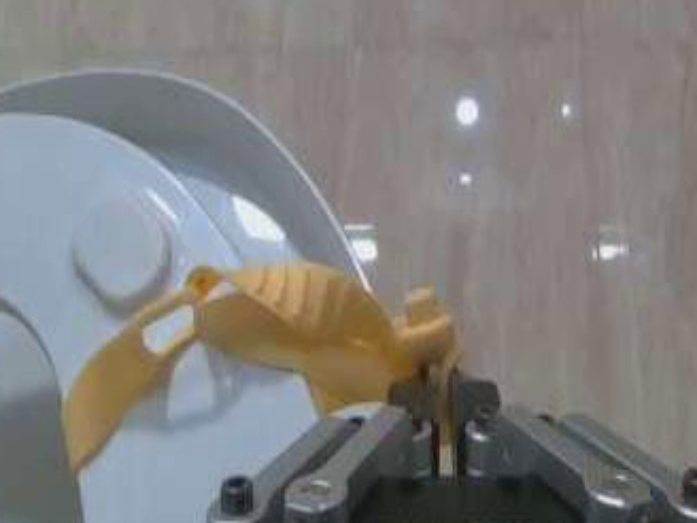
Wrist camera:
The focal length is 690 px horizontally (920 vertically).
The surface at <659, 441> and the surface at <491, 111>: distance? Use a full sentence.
The vector from the surface at <659, 441> to the surface at <491, 111> has a length of 25.7 centimetres.
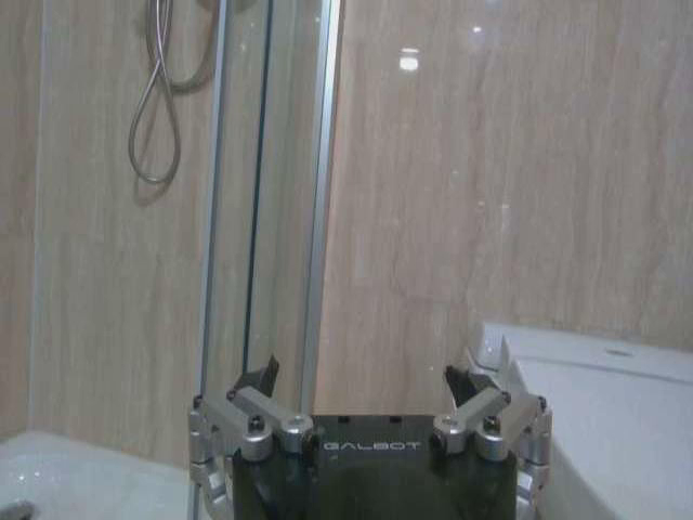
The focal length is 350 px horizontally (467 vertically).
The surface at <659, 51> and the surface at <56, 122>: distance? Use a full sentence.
The vector from the surface at <659, 51> to the surface at <56, 122> has a length of 155.2 centimetres.
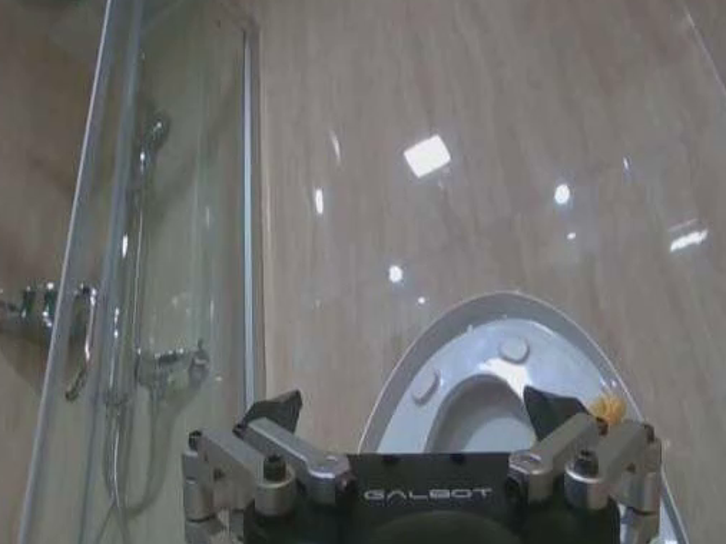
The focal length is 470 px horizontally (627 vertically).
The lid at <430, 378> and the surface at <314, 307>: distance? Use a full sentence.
The vector from the lid at <430, 378> to the surface at <314, 307> has a length of 54.6 centimetres.
